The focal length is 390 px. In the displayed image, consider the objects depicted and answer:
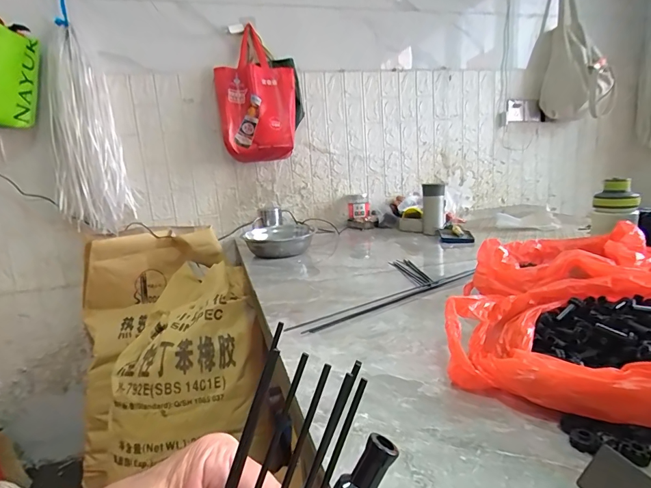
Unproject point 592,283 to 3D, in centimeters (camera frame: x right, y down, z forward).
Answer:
(33.7, 4.9, 49.4)

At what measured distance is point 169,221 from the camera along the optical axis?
150.4 cm

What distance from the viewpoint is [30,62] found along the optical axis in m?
1.277

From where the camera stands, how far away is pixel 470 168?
1938 millimetres

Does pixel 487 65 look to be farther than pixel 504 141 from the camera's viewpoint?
Yes

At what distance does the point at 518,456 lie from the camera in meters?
0.324

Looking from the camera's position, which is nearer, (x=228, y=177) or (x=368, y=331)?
(x=368, y=331)

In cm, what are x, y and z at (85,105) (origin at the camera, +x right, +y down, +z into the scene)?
(-81.1, -46.8, 130.9)

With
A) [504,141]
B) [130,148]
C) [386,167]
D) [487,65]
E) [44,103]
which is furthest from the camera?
[487,65]

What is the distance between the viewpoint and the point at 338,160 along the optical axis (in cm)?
171.8

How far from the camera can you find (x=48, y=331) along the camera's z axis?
144.9 centimetres

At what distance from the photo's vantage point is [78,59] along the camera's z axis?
4.345 feet

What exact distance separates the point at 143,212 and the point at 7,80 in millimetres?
561

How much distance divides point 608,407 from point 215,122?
5.009 ft

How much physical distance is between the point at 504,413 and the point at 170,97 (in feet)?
5.085

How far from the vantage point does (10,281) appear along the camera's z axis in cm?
140.3

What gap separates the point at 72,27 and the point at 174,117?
16.77 inches

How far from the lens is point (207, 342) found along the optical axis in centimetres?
105.9

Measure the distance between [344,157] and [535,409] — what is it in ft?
4.749

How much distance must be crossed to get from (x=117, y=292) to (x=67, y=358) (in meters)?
0.349

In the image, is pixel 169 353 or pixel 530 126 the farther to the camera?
pixel 530 126

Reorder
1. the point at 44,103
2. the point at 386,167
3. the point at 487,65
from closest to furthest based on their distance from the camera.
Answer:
the point at 44,103
the point at 386,167
the point at 487,65

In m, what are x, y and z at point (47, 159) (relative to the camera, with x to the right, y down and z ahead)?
(-0.956, -0.291, 1.333)
